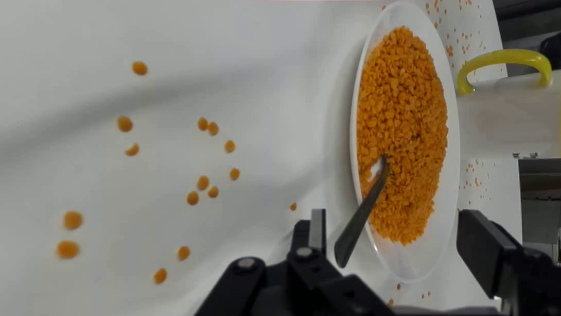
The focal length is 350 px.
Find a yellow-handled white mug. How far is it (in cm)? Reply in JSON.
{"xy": [507, 123], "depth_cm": 32.1}
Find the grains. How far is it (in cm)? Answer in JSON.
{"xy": [404, 102], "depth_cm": 21.9}
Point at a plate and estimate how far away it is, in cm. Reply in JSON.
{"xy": [426, 255], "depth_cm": 26.9}
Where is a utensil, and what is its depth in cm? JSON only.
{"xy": [363, 217], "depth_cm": 17.4}
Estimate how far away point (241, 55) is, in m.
0.138
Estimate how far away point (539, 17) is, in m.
2.214
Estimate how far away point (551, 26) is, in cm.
214.8
